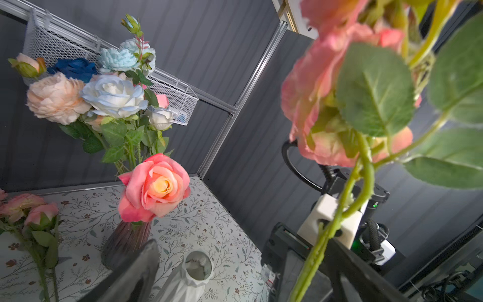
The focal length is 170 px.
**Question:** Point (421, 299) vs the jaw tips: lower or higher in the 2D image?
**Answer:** In the 2D image, point (421, 299) appears lower than the jaw tips.

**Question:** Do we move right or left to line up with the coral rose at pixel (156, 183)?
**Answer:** In this image, the coral rose at pixel (156, 183) sits on the gripper's left.

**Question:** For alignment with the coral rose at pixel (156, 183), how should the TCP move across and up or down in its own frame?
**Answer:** To center the coral rose at pixel (156, 183) on the tool axis, the gripper moves 104 millimeters to the left and 40 millimeters down.

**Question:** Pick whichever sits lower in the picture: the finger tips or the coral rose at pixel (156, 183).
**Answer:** The finger tips are lower in the picture.

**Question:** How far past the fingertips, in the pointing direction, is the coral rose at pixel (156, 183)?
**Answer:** Ignoring sideways offset, the coral rose at pixel (156, 183) is ahead of the fingertips along the approach axis by 112 millimeters.

